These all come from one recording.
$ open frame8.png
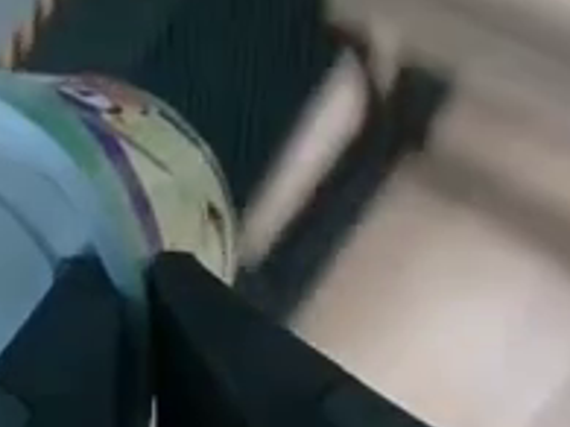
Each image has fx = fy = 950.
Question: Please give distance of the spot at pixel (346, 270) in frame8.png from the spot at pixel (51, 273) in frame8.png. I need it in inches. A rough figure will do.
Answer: 12 in

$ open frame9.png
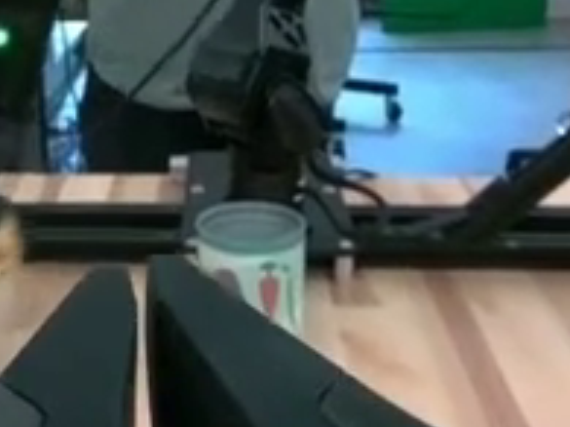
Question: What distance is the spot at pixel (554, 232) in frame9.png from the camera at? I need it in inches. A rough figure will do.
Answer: 30 in

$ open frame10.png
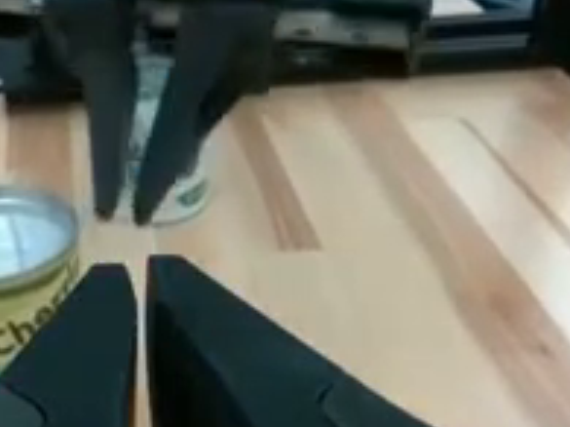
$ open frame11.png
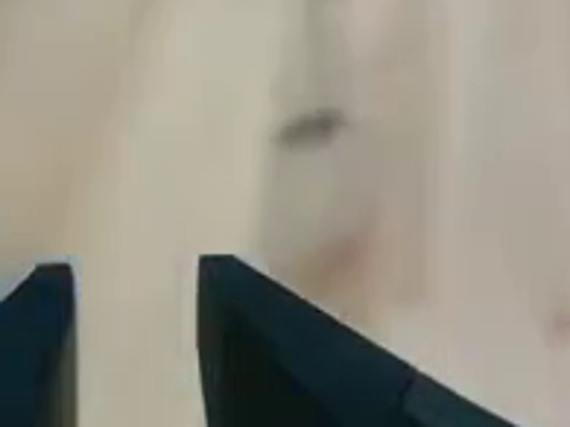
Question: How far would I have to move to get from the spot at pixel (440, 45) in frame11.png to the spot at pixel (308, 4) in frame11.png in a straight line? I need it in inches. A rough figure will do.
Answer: 3 in

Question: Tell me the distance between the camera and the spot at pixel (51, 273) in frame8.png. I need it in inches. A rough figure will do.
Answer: 4 in

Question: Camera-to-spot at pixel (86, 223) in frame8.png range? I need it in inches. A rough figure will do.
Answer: 4 in

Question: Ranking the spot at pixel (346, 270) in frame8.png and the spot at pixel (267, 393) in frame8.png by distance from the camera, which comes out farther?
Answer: the spot at pixel (346, 270) in frame8.png

